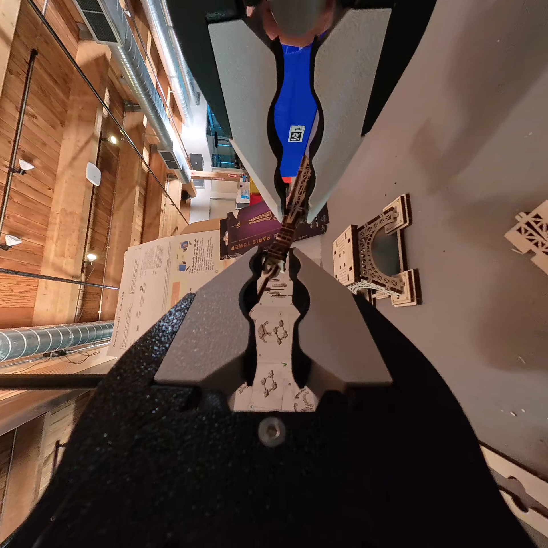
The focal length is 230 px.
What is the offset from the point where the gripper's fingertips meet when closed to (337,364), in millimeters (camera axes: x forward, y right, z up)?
(-84, 19, -41)

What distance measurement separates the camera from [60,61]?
3119 millimetres

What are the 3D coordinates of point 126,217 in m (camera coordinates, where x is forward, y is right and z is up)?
(4.392, -2.816, 1.077)

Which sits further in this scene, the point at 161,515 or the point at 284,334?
the point at 284,334

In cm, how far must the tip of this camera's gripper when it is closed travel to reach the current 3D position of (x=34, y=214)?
402.2

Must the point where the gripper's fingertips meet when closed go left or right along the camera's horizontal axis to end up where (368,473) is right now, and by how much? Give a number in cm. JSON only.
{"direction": "right", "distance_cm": 1.8}

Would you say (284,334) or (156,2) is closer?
(284,334)

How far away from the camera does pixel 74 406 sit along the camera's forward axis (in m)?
3.50

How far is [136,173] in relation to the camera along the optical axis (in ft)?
14.92

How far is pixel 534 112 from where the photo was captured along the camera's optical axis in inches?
3.80

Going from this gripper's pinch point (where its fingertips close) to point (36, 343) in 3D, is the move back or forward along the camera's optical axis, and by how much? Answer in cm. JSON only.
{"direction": "forward", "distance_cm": 182.6}

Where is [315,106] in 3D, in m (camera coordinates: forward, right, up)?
(0.430, 0.078, 0.314)

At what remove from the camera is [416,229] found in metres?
0.16

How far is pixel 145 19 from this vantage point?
195.00 inches

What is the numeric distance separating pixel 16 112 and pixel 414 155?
4186mm

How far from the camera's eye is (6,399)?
6.344 feet

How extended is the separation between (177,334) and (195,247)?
0.47m

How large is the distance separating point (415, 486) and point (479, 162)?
14.8 cm

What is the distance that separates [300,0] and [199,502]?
164 millimetres

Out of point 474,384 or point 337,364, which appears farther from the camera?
point 474,384

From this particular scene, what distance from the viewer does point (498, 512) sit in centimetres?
4.3

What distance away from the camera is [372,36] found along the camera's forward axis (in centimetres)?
8.3

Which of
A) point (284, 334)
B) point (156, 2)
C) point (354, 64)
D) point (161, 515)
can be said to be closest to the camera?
point (161, 515)

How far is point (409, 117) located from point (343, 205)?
127mm

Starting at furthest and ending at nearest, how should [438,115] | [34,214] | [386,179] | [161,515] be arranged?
[34,214] → [386,179] → [438,115] → [161,515]

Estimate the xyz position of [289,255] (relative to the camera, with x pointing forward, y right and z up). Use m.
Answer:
(0.126, 0.009, 0.010)

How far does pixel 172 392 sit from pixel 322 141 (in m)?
0.12
